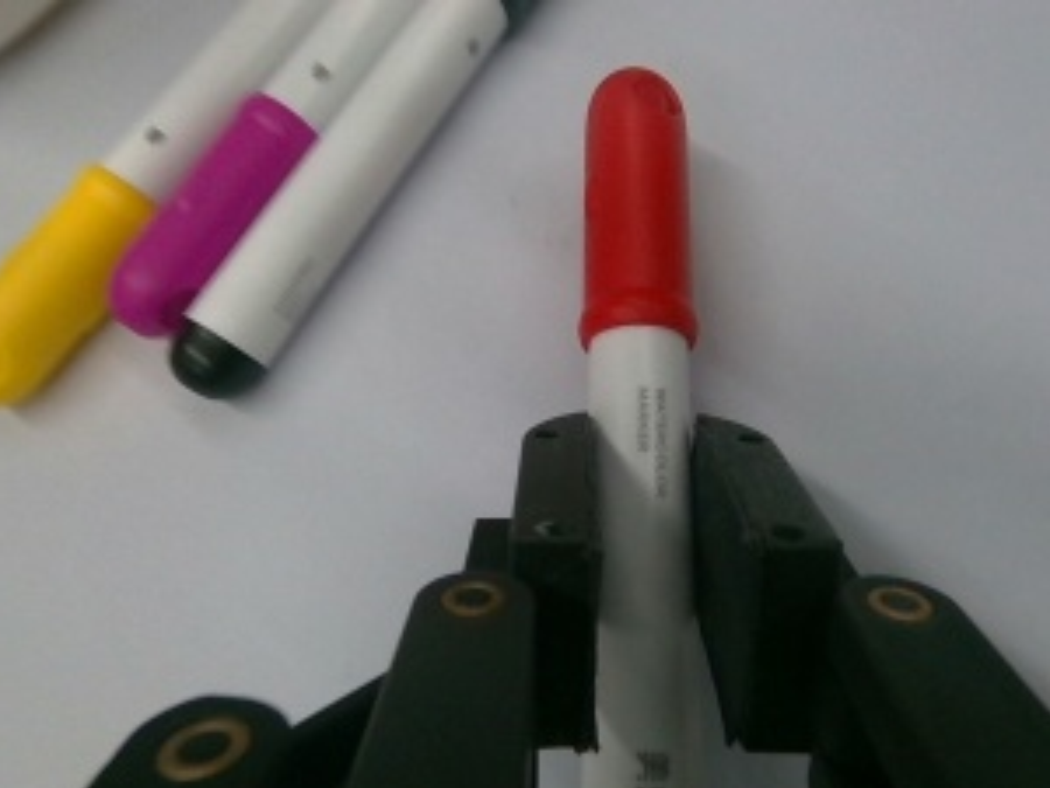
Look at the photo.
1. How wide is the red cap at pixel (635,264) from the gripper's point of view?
approx. 0.6 in
